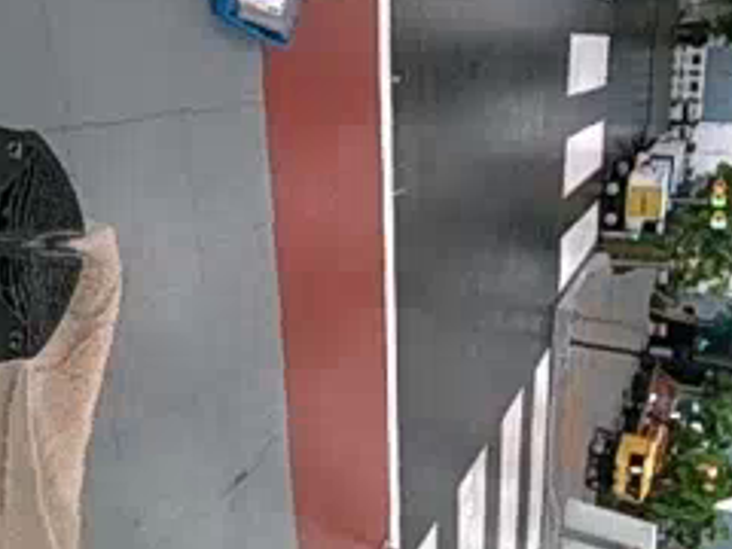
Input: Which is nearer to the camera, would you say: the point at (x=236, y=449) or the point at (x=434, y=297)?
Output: The point at (x=236, y=449)
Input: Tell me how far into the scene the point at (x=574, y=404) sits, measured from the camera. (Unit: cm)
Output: Around 752 cm
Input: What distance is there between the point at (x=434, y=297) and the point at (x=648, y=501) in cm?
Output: Around 749 cm
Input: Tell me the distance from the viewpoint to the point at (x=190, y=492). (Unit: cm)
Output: Around 202 cm
